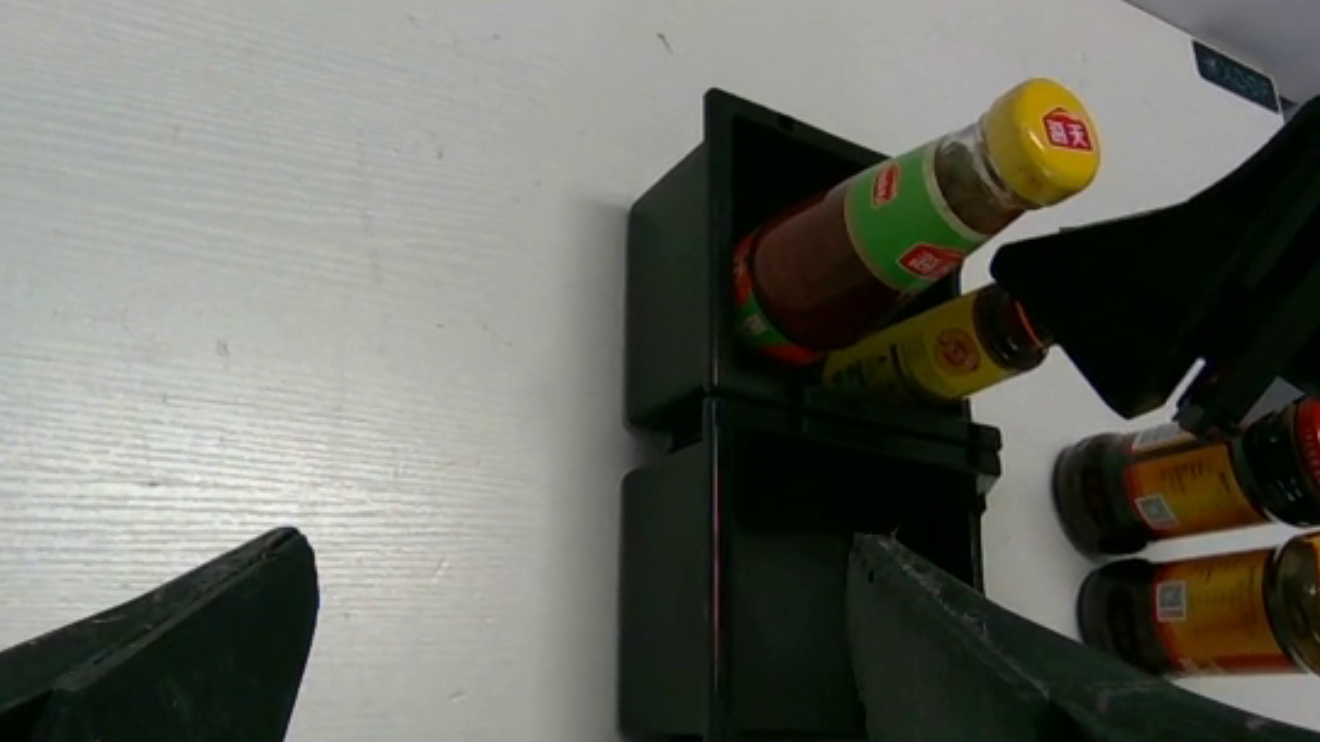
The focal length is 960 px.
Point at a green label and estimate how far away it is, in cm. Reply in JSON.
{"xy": [908, 237], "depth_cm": 28.4}
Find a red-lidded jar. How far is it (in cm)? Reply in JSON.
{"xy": [1299, 469], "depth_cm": 40.7}
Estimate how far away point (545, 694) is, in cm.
35.2
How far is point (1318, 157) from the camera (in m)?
0.236
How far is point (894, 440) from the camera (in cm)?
35.7
